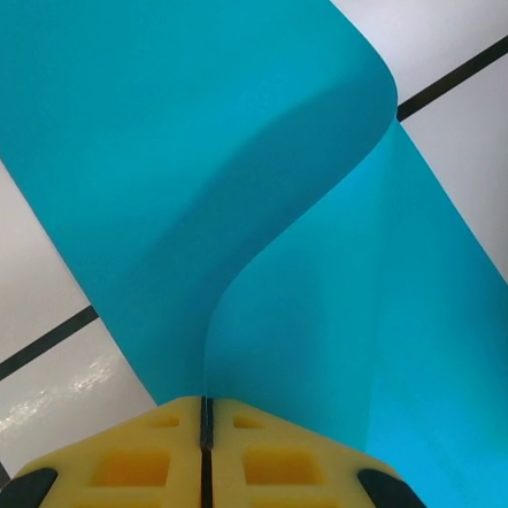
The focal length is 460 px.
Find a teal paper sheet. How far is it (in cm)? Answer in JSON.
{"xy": [199, 137], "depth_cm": 12.1}
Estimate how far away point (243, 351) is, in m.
0.12
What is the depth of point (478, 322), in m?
0.12
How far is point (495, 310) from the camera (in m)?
0.12
